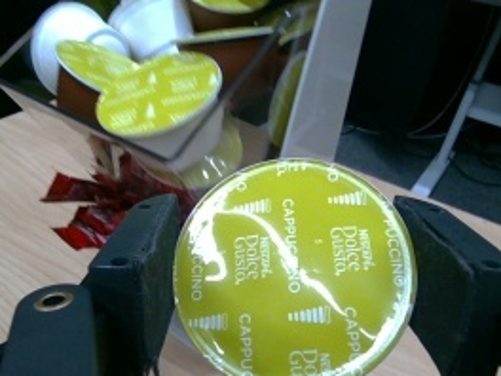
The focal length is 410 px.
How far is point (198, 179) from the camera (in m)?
0.182
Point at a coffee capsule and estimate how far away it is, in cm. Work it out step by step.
Pixel: (295, 274)
Edges: (173, 277), (416, 277)
Size in the image = 416 - 173 = 243 px
True size: about 4.6 cm
Depth = focal length * true size / size in the image = 410 * 4.6 / 243 = 7.8 cm
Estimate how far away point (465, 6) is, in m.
1.416
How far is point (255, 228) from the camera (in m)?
0.080
